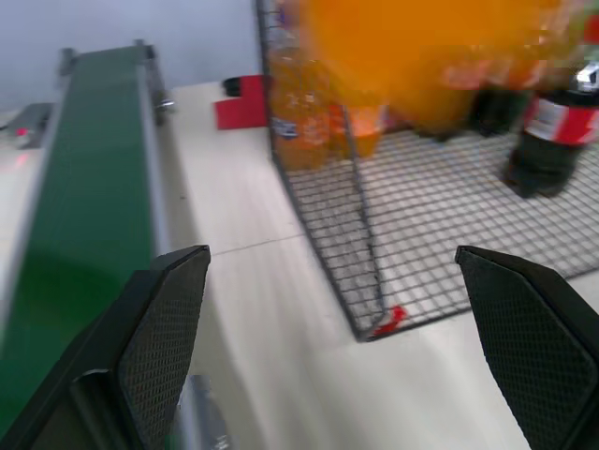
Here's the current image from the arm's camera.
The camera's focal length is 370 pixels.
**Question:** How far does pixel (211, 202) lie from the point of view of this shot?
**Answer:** Approximately 15.2 inches

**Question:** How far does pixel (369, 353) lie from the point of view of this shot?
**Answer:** Approximately 10.5 inches

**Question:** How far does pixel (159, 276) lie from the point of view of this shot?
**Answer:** Approximately 2.9 inches

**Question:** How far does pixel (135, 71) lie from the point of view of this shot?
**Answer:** Approximately 18.1 inches

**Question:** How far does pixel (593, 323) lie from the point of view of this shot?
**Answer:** Approximately 2.5 inches

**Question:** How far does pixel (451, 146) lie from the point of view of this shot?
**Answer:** Approximately 17.6 inches

